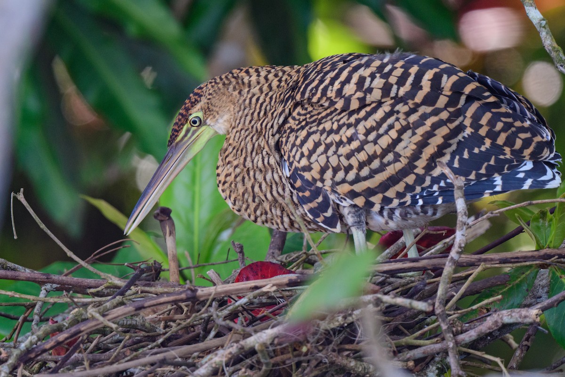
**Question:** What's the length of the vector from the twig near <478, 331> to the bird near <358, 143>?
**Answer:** ~22.0 cm.

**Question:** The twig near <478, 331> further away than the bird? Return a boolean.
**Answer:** False

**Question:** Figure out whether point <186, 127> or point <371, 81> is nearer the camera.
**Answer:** Point <371, 81>.

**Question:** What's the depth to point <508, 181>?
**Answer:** ~78.1 cm.

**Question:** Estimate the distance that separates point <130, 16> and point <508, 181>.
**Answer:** ~47.4 cm.

